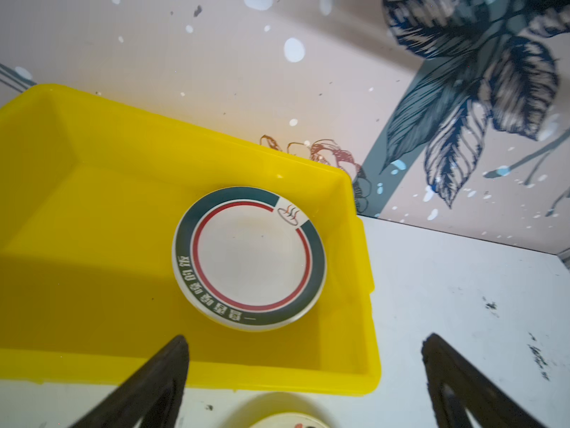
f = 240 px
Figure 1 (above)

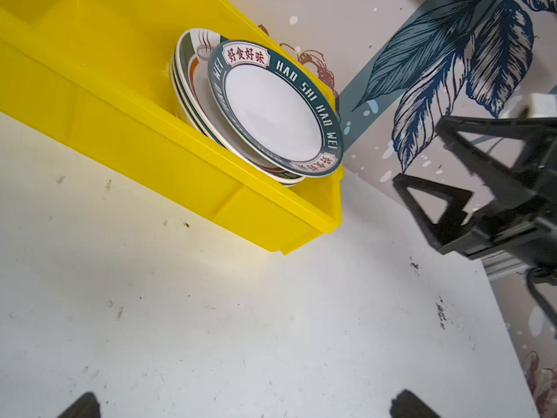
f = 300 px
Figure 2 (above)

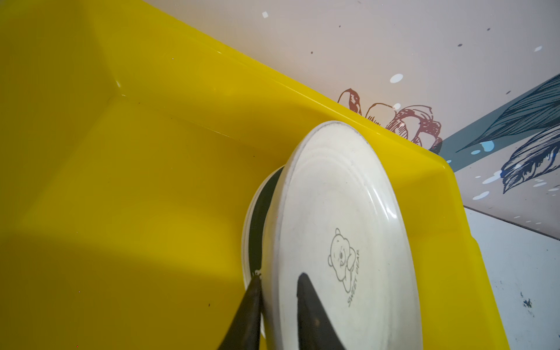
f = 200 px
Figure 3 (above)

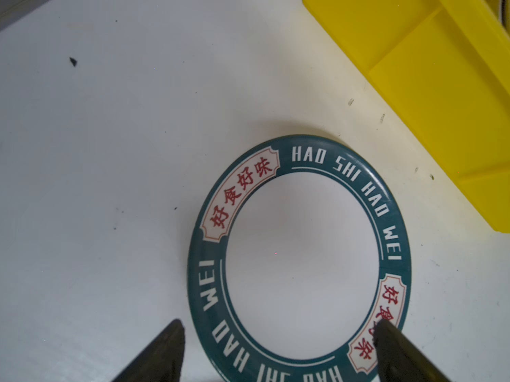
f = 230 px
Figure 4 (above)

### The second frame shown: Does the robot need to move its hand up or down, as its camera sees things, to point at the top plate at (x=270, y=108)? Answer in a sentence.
In the wrist camera frame, the gripper points at the top plate at (x=270, y=108) by going up.

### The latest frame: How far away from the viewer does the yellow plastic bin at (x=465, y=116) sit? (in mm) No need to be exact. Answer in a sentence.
Along the camera's viewing axis, the yellow plastic bin at (x=465, y=116) is 201 millimetres out.

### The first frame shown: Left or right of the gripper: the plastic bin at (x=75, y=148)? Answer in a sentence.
Relative to the gripper, the plastic bin at (x=75, y=148) is on the left.

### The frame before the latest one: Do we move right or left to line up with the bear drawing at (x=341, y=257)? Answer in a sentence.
For alignment with the bear drawing at (x=341, y=257), the direction of travel is right.

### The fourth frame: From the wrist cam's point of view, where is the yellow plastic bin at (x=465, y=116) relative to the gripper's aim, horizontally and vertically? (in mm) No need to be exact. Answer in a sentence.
Aiming the tool tip at the yellow plastic bin at (x=465, y=116) without moving forward requires 166 millimetres right and 58 millimetres up.

